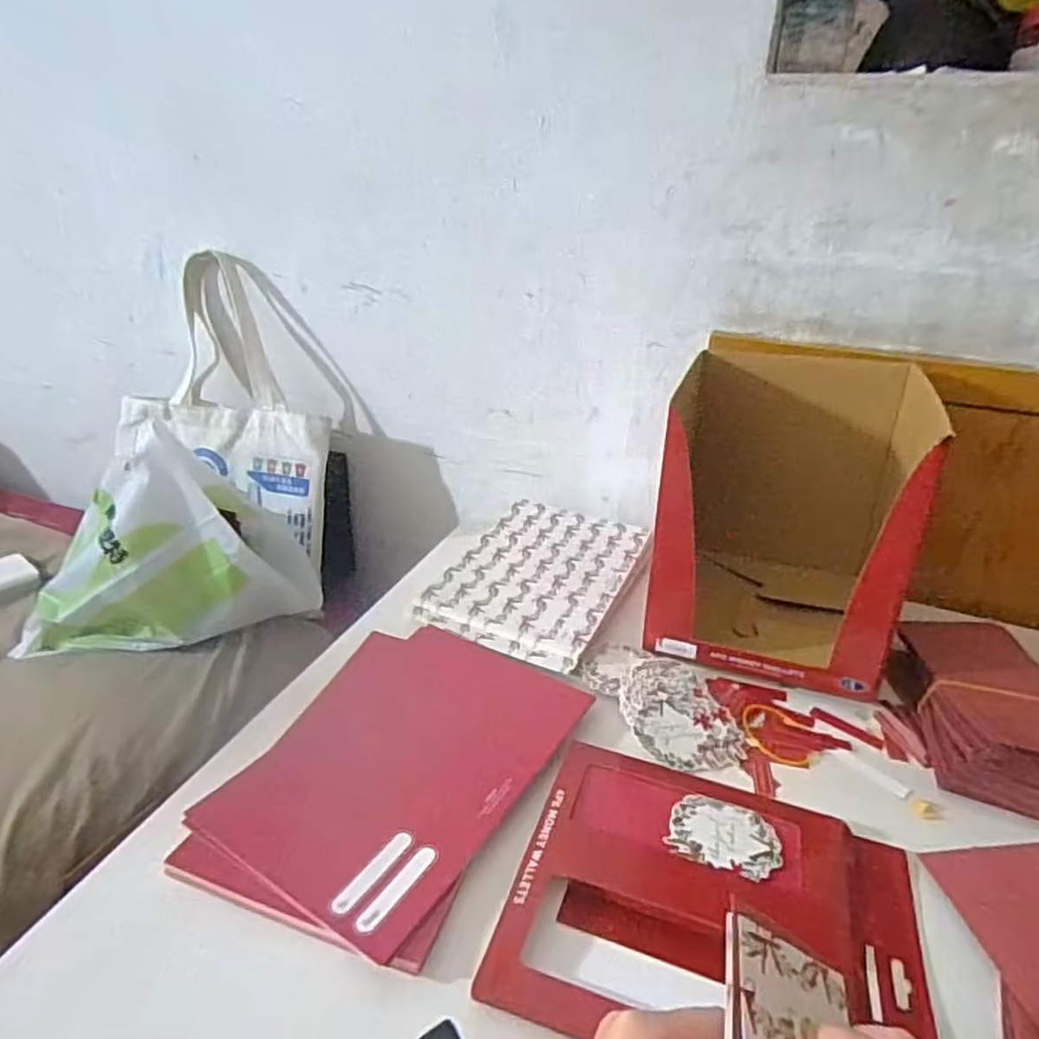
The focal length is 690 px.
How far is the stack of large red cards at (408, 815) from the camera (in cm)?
51.1
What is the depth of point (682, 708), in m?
0.57
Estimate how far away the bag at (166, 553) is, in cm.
79.6
